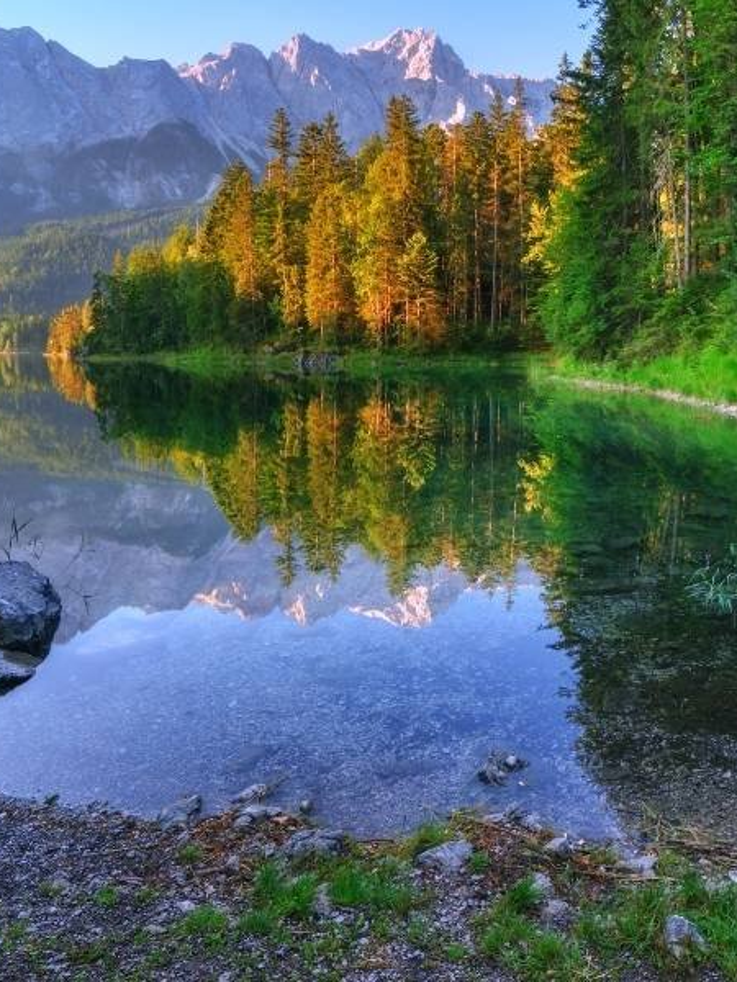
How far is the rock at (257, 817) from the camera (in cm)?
652.1
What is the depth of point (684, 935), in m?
4.551
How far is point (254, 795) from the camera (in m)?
7.004
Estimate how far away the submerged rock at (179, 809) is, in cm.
666.4
